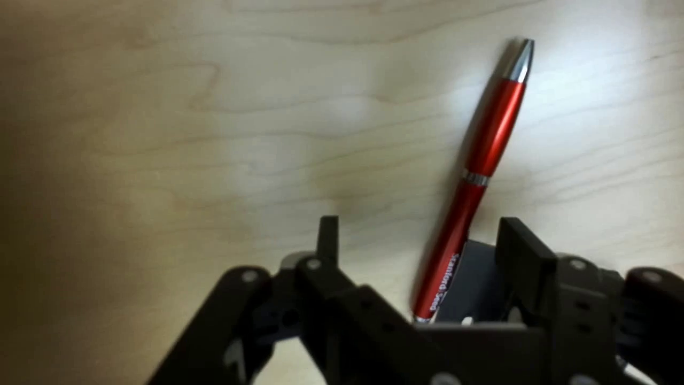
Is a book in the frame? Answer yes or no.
No
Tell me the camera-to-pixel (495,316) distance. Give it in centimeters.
19.5 cm
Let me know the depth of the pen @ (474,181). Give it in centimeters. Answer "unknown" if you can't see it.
16.3 cm
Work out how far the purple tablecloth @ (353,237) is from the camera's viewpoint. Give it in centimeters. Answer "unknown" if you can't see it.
unknown
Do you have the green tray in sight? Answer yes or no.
No
